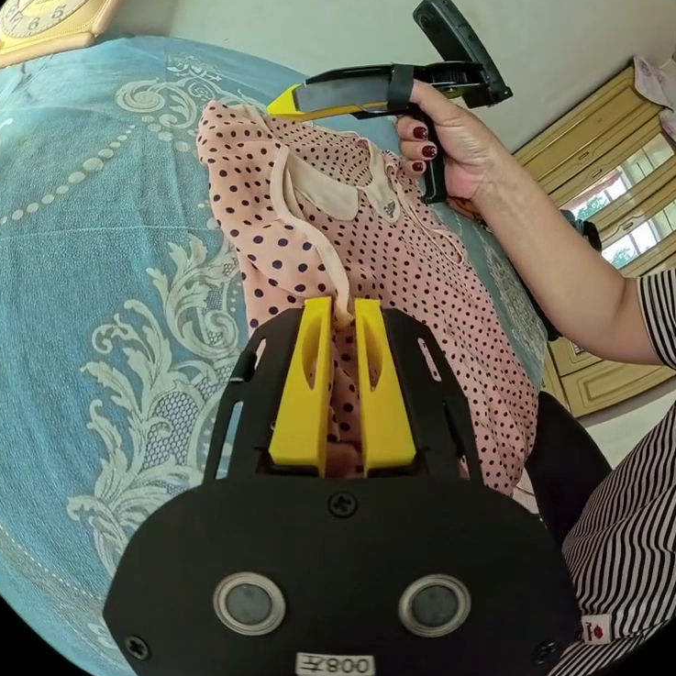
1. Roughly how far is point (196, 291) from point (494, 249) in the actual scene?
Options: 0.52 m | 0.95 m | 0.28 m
0.95 m
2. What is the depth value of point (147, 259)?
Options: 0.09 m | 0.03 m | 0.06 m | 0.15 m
0.15 m
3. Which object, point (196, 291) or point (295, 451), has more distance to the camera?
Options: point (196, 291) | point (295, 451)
point (196, 291)
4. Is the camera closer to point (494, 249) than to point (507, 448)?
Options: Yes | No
No
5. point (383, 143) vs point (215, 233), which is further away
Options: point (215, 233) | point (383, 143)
point (383, 143)
